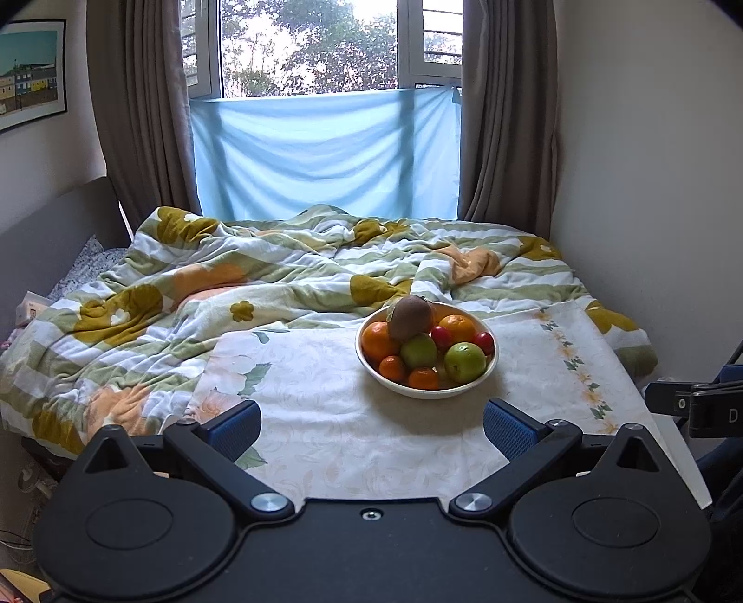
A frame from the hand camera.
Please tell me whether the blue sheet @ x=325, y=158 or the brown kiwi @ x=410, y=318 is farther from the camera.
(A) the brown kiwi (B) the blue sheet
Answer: (B)
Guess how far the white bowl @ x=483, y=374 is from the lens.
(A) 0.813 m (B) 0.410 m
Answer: (B)
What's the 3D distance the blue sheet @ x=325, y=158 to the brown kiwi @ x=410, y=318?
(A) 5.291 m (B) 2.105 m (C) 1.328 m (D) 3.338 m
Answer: (C)
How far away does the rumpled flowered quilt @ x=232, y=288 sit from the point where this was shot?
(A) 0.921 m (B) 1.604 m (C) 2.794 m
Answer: (A)
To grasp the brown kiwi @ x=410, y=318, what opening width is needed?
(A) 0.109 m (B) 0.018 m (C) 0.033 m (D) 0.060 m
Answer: (D)
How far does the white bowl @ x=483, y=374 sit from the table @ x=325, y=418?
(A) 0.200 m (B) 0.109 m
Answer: (A)
